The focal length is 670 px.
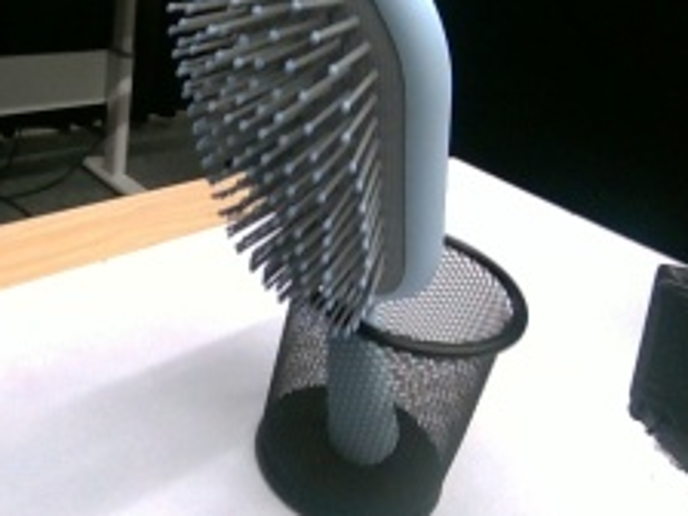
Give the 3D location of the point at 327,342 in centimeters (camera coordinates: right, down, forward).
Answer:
(-0.7, 3.0, 23.8)

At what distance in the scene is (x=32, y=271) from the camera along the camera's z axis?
1.296 feet

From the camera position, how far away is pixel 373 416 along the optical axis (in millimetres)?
241

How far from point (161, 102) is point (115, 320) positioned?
209.7 cm

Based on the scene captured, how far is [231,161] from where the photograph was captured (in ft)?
0.559

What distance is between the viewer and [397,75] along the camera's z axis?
14.5 centimetres

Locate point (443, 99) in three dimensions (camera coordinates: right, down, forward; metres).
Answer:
(0.021, -0.034, 0.148)

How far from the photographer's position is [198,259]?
413 mm

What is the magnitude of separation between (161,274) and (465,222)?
0.260 metres

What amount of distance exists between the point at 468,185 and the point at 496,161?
92.6 centimetres

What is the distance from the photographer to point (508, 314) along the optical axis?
25.8 centimetres

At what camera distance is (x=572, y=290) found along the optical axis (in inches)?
19.23

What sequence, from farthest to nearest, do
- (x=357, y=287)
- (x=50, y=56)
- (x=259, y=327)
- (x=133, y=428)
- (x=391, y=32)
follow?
(x=50, y=56) → (x=259, y=327) → (x=133, y=428) → (x=357, y=287) → (x=391, y=32)

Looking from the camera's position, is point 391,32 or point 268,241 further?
point 268,241

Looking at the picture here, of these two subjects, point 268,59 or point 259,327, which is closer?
point 268,59

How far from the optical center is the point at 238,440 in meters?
0.295

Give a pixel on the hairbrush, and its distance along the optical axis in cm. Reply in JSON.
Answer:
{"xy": [336, 105], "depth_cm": 14.4}

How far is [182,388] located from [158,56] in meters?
2.068
